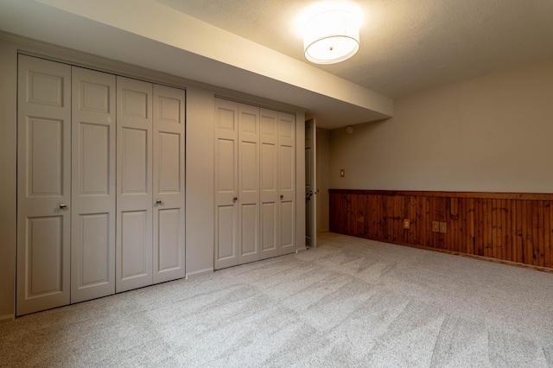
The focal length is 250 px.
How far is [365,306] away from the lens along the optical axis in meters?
2.04

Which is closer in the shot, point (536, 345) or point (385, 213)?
point (536, 345)

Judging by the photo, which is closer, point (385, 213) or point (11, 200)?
point (11, 200)

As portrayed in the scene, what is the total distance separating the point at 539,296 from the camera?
2201mm

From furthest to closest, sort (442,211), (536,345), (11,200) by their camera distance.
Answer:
(442,211), (11,200), (536,345)

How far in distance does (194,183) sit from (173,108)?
81 cm

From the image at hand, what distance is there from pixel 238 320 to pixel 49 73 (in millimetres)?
2446

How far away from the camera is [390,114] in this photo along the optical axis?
419 centimetres

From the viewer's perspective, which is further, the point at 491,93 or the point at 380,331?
the point at 491,93

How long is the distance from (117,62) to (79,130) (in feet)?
2.23

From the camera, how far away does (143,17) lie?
1.87m

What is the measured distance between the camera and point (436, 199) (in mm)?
3766

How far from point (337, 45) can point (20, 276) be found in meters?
3.13

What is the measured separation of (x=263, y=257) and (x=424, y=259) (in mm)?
2127

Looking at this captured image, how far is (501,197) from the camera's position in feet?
10.4

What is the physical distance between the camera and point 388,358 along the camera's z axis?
4.68ft

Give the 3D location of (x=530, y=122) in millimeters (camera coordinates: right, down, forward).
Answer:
(3026, -735, 3006)

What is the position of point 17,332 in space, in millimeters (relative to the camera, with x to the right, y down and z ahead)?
(-1752, 1003, 1712)

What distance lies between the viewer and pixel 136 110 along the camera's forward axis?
2418 millimetres

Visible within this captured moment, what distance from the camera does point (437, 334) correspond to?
1642 millimetres

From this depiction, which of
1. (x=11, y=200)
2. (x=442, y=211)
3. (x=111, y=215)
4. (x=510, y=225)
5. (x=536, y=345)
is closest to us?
(x=536, y=345)

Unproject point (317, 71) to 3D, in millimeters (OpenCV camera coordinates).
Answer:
(492, -1353, 3033)

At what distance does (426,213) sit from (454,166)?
2.61 ft
